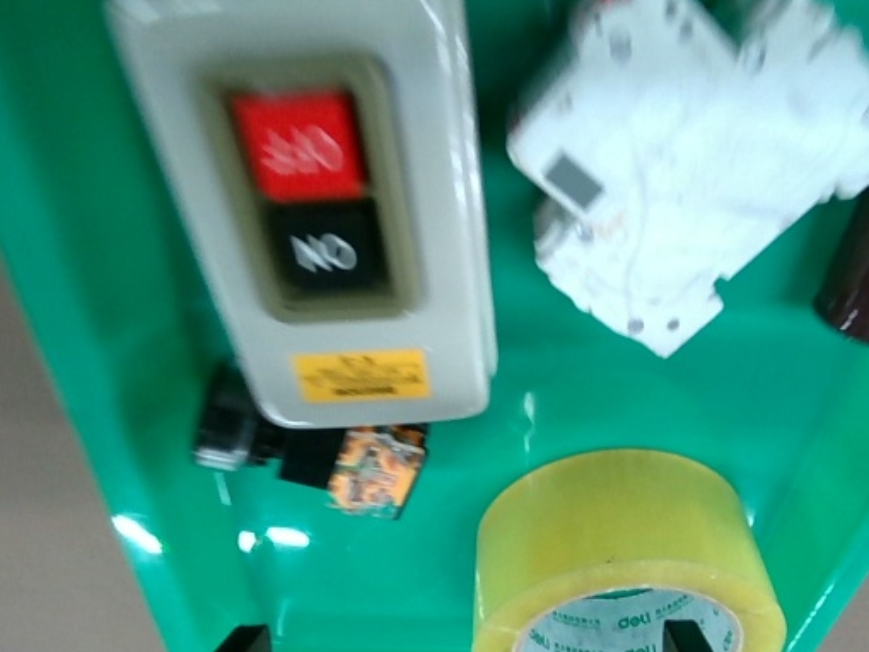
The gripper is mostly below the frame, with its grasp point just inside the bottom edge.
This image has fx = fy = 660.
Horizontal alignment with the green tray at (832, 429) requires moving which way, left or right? I'm going with right.
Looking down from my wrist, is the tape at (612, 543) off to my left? No.
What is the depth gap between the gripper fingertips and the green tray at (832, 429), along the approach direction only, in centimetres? Close to 7.2 cm.
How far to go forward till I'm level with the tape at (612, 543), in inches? That'd be 1.9 in.
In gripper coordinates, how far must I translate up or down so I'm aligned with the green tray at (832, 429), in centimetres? You'd move 4.0 cm up.
